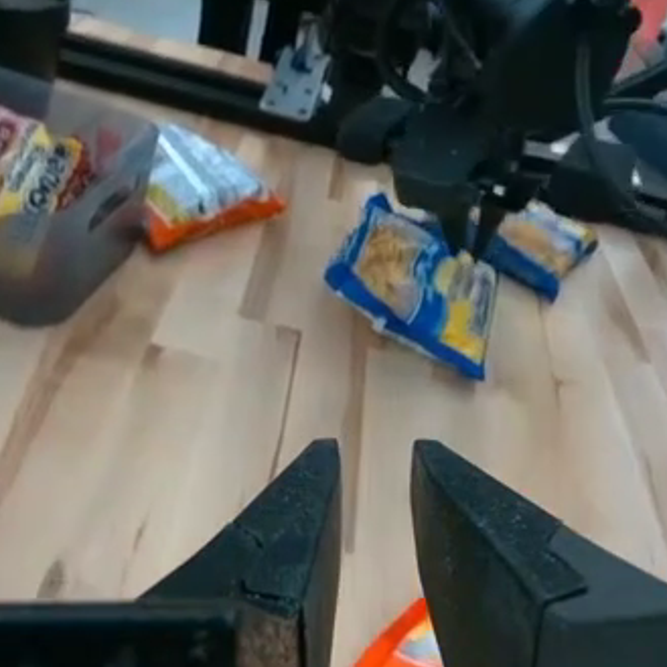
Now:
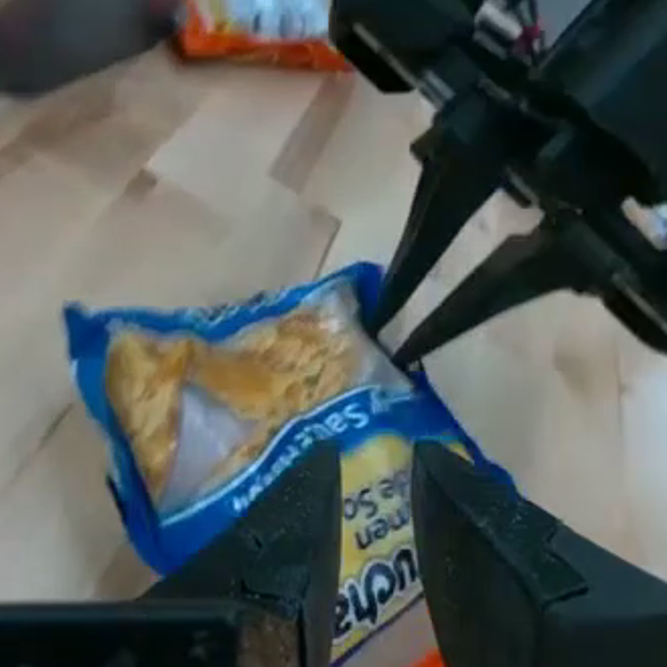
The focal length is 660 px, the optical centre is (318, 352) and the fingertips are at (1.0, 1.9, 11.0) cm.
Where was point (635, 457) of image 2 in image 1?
[579, 439]
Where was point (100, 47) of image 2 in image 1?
[98, 268]
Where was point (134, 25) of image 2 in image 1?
[117, 242]
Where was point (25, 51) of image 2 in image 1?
[54, 292]
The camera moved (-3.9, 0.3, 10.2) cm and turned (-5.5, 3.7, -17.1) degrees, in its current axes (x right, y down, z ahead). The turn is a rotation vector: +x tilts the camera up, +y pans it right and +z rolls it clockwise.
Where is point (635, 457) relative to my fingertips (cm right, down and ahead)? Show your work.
Match in image 1: (579, 439)
Lens distortion: small
Without the rotation = (579, 439) rotated by (5.5, -3.7, 17.1) degrees = (502, 439)
Shift in x = 502 - 635 = -133 px
Pixels from centre = 502 - 318 = 184 px
Depth = (focal length * move right - pixels from centre * move ahead) / shift = (660 * (-3.9) - 184 * 10.2) / (-133) = (-2574 - 1876.8) / (-133) = -4450.8 / (-133) = 33.5 cm
Right of the camera: about 16.3 cm
Down from the camera: about 5.3 cm
Offset = (right, down, depth) - fingertips = (16.3, 5.3, 33.5) - (1.0, 1.9, 11.0) = (15.3, 3.4, 22.5) cm
Between the fingers? no
